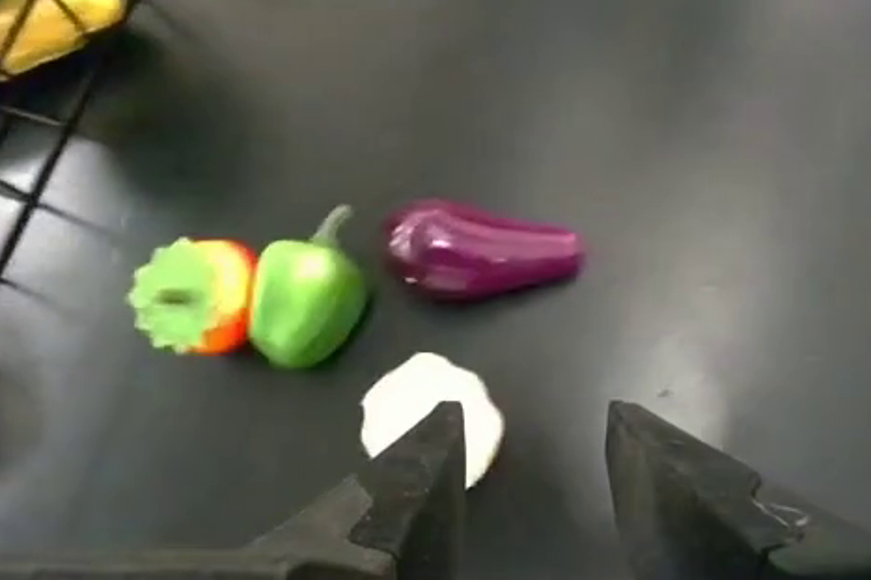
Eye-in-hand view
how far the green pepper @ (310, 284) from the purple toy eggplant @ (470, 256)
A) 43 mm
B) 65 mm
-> A
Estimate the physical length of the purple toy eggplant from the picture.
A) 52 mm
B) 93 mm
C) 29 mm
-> A
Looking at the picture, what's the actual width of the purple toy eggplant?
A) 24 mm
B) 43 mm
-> A
